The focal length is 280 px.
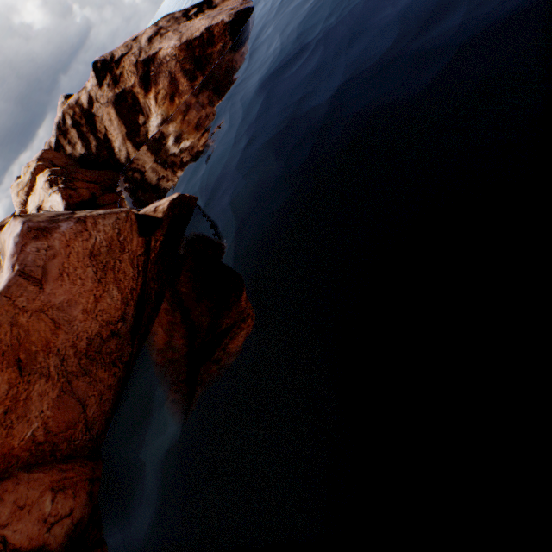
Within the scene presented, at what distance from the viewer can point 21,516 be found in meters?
11.5

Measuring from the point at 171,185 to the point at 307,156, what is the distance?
16.6 m

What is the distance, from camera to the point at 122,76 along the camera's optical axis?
3716cm

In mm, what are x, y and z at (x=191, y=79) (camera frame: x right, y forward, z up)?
(-10712, 35156, 24994)

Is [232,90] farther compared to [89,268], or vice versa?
[232,90]

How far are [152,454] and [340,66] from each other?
2167 cm

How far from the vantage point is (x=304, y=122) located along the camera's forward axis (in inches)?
604

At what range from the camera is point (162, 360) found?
14.7 m

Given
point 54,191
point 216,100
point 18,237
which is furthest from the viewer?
point 54,191

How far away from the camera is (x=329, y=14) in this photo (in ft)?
61.9

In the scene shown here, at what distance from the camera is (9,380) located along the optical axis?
11867 millimetres

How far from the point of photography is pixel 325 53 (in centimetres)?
1705

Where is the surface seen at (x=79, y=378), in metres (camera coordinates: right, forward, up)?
(-10.00, 14.07, -5.21)

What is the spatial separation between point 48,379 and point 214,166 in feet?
54.6

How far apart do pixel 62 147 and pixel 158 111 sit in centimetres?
1941

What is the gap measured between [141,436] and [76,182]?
3619 centimetres

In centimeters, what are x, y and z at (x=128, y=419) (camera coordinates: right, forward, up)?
(-769, 1444, -751)

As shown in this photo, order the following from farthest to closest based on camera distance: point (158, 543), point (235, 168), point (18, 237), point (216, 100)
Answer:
point (216, 100)
point (235, 168)
point (18, 237)
point (158, 543)

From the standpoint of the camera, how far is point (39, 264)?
12117 millimetres

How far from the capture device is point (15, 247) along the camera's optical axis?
11883 millimetres

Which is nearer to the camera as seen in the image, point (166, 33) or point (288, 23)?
point (288, 23)

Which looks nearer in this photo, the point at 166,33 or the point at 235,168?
the point at 235,168

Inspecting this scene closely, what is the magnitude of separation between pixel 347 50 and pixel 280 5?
58.8ft
